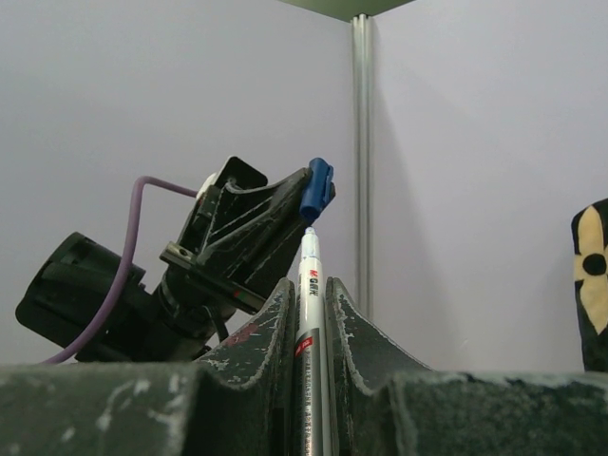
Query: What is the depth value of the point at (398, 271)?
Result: Around 91.1 cm.
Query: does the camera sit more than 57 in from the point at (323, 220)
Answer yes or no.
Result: No.
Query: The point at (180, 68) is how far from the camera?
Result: Around 71.1 cm.
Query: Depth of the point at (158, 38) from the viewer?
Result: Around 68.9 cm.
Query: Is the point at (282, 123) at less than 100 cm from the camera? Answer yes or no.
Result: Yes.
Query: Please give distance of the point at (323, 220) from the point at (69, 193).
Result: Around 48.5 cm.
